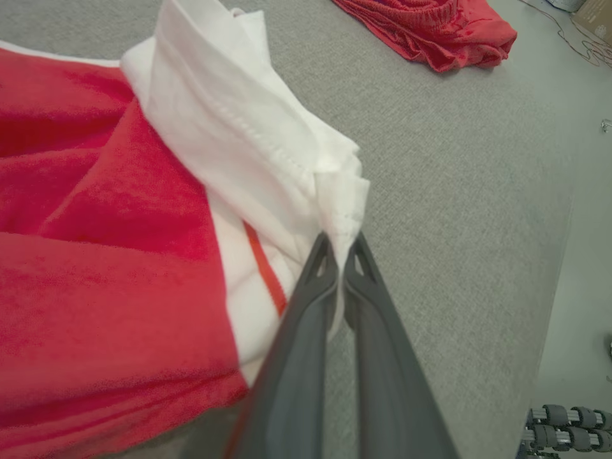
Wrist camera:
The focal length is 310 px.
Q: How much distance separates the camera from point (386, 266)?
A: 142 mm.
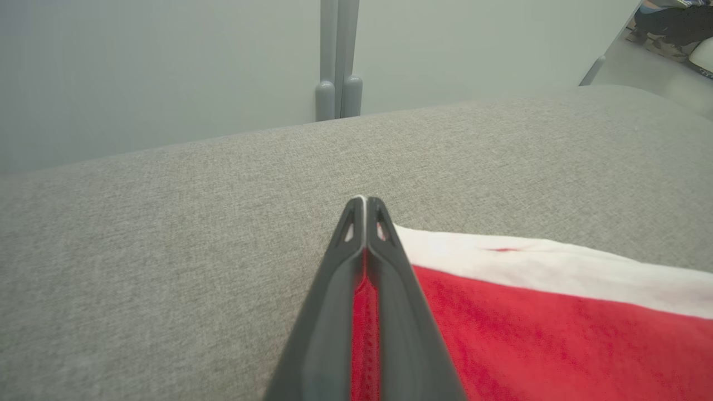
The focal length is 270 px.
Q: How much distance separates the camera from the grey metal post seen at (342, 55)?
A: 471 mm.
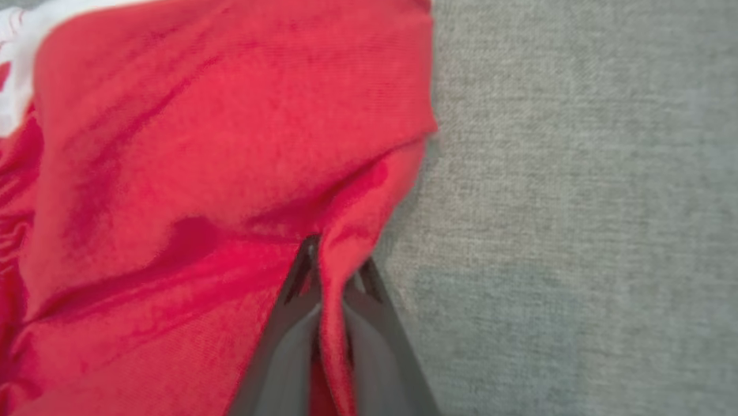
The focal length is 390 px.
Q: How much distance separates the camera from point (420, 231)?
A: 101 mm.
